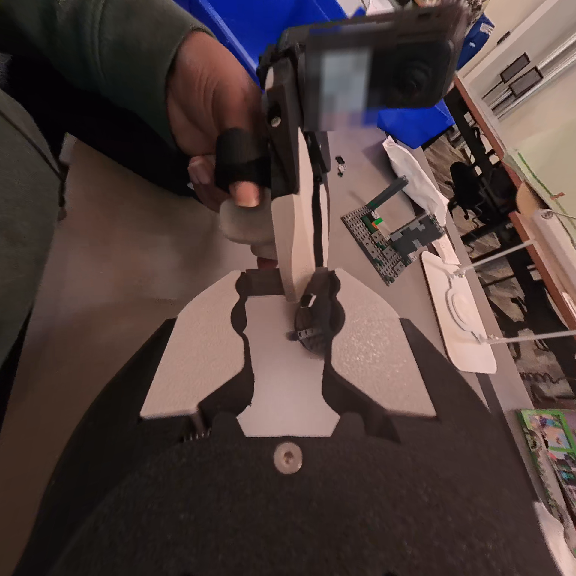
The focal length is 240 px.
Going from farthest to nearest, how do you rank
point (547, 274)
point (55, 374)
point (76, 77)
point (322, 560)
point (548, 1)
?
point (548, 1) → point (547, 274) → point (76, 77) → point (55, 374) → point (322, 560)

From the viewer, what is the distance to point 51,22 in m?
0.15

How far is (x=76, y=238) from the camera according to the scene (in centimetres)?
18.2

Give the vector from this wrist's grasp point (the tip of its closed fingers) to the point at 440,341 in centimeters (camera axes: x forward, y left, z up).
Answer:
(25.2, -25.0, -9.7)

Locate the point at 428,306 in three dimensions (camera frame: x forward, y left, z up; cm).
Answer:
(41.7, -24.2, -3.2)

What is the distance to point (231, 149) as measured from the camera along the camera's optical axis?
134 mm

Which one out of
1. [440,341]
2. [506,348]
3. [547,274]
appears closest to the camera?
[440,341]

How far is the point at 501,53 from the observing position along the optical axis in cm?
359.6

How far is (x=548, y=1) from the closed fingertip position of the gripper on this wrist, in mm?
5745

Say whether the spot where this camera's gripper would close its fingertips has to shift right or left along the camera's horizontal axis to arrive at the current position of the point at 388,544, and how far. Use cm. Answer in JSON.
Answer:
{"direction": "right", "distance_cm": 1.6}

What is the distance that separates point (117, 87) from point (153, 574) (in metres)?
0.24

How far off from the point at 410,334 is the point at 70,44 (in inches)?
10.25

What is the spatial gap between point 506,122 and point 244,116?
5.59m

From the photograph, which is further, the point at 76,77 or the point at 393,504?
the point at 76,77

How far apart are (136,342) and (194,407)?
0.474 feet

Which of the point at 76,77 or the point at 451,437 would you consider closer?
the point at 451,437

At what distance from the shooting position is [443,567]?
0.122ft

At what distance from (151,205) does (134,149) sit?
0.164 feet

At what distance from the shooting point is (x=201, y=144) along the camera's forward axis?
176 mm

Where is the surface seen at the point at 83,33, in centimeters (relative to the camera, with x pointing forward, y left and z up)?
(14.7, 12.4, 15.5)

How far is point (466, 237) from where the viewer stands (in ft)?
6.14

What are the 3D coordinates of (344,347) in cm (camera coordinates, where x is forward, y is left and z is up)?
(8.0, -1.9, -2.0)

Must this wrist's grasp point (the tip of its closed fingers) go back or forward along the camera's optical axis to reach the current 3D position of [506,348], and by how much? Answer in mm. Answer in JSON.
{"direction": "forward", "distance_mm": 382}

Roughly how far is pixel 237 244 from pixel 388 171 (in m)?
0.45

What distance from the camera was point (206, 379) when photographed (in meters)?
0.07

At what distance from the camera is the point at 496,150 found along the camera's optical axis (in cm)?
145.5

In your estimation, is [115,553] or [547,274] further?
[547,274]
